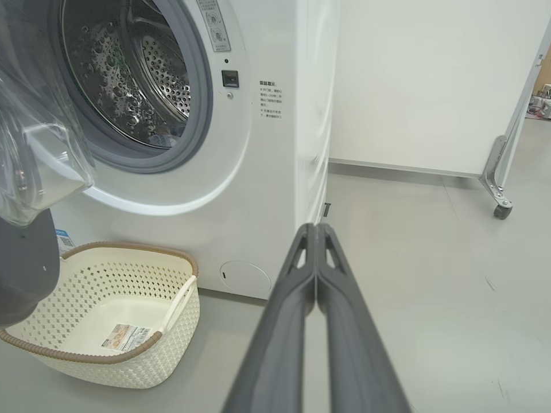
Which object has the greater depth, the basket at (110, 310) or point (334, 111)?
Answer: Point (334, 111).
